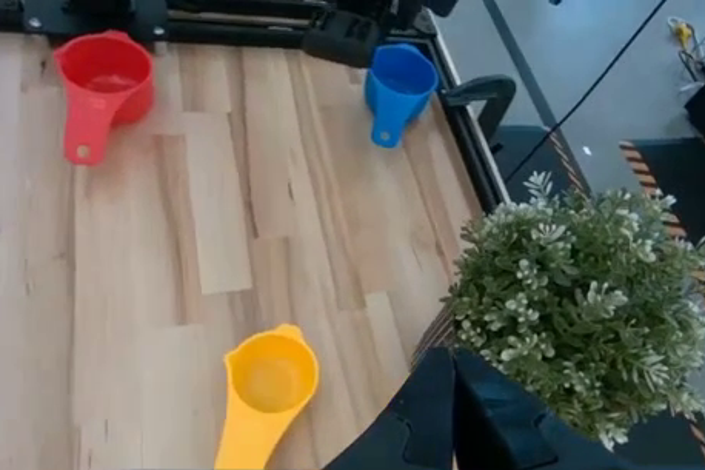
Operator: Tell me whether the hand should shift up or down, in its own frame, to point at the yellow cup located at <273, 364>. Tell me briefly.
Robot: Shift down.
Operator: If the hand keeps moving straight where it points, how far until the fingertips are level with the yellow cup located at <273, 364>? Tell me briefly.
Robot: It's 9.9 inches.
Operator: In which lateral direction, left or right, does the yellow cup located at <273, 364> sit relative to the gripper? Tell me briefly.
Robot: For the yellow cup located at <273, 364>, it's left.
